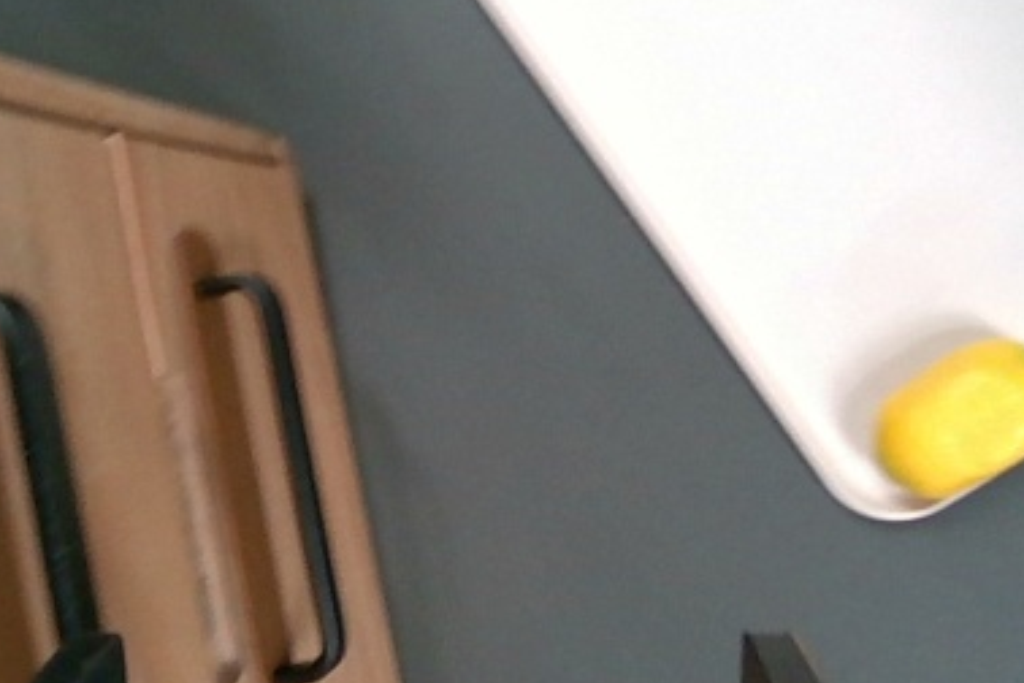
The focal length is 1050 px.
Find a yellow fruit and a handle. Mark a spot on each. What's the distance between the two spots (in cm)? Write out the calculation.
Yellow fruit: at (984, 402), depth ≈ 43.2 cm
Handle: at (299, 673), depth ≈ 41.8 cm
Gap across the image ≈ 30.2 cm
Depth gap = 43.2 - 41.8 = 1.4 cm
Total distance = √(gap across the image² + depth gap²) = √(30.2² + 1.4²) = 30.2 cm
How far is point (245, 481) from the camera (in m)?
0.431
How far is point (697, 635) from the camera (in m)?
0.511
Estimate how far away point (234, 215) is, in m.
0.471
